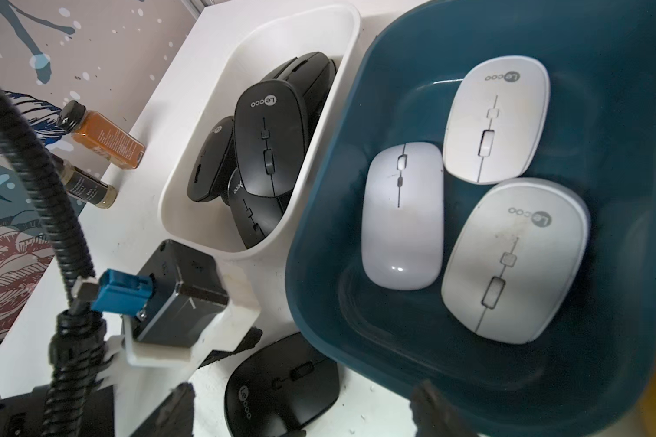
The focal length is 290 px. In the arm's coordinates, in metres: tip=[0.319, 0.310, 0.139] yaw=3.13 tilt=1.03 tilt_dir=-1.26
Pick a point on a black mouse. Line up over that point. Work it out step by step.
Black mouse: at (284, 385)
Going straight down, the gripper lands at: (393, 399)
Offset right in the picture ≈ -0.066 m
Offset up in the picture ≈ 0.007 m
Picture right, in the arm's axes = (cos(yaw), sin(yaw)) = (cos(3.13), sin(3.13)) = (-1.000, 0.012)
Picture up, in the arm's axes = (-sin(yaw), cos(yaw)) = (-0.012, -1.000)
Move = offset right × picture right + offset up × picture up = -0.066 × (-1.000, 0.012) + 0.007 × (-0.012, -1.000) = (0.066, -0.008) m
Goal = tip + move = (0.319, 0.310) + (0.066, -0.008) = (0.385, 0.302) m
Length of the move = √(0.066² + (-0.008)²) = 0.066 m
Lined up before the move (within 0.02 m)? 0.066 ≥ 0.02, so no
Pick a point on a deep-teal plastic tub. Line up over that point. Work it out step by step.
Deep-teal plastic tub: at (602, 27)
Going straight down, the gripper lands at: (393, 399)
Offset right in the picture ≈ 0.158 m
Offset up in the picture ≈ 0.180 m
Picture right, in the arm's axes = (cos(yaw), sin(yaw)) = (cos(3.13), sin(3.13)) = (-1.000, 0.012)
Picture up, in the arm's axes = (-sin(yaw), cos(yaw)) = (-0.012, -1.000)
Move = offset right × picture right + offset up × picture up = 0.158 × (-1.000, 0.012) + 0.180 × (-0.012, -1.000) = (-0.160, -0.178) m
Goal = tip + move = (0.319, 0.310) + (-0.160, -0.178) = (0.159, 0.132) m
Length of the move = √((-0.160)² + (-0.178)²) = 0.239 m
Lined up before the move (within 0.02 m)? 0.239 ≥ 0.02, so no
